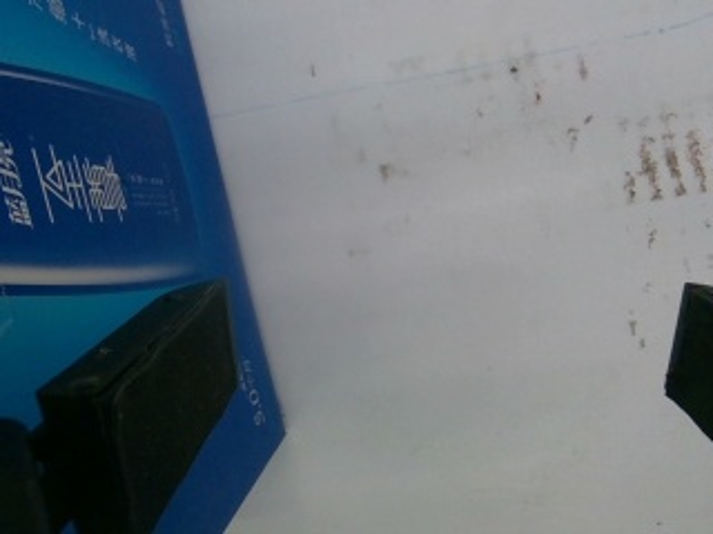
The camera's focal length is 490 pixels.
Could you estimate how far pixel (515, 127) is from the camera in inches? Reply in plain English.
Its depth is about 8.8 inches.
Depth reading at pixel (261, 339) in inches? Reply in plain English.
About 9.9 inches from the camera.
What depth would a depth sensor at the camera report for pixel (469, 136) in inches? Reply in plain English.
Maybe 8.9 inches.
